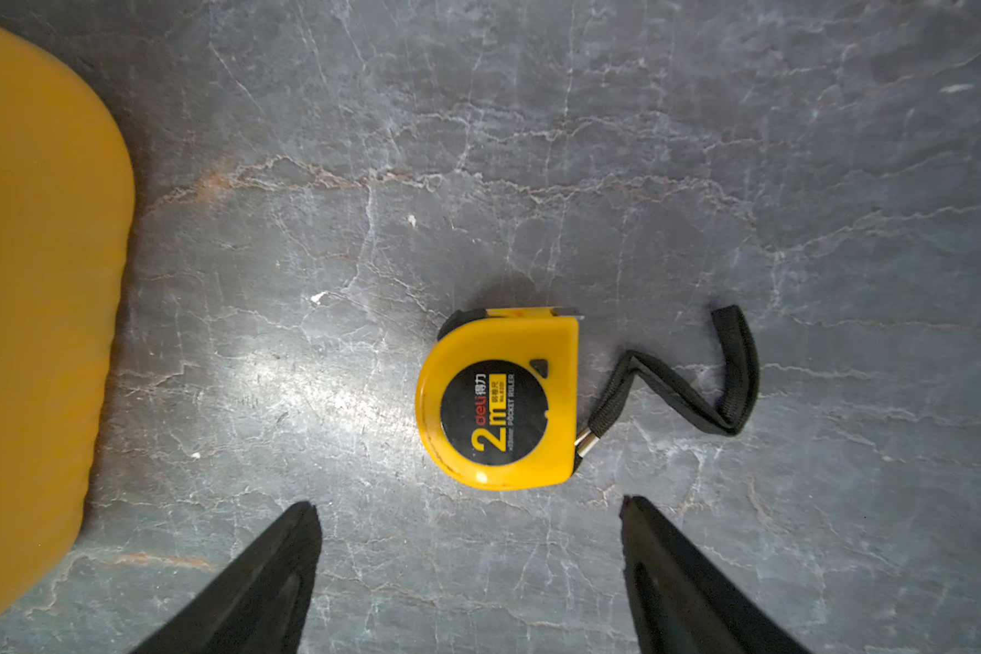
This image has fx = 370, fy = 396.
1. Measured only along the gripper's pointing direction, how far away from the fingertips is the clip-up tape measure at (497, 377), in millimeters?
37 millimeters
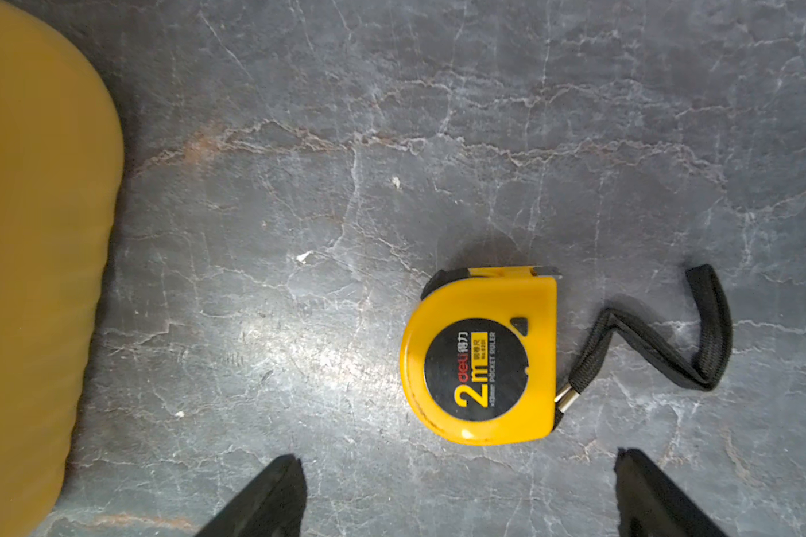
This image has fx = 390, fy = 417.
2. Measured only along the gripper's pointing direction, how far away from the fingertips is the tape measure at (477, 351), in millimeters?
42 millimeters
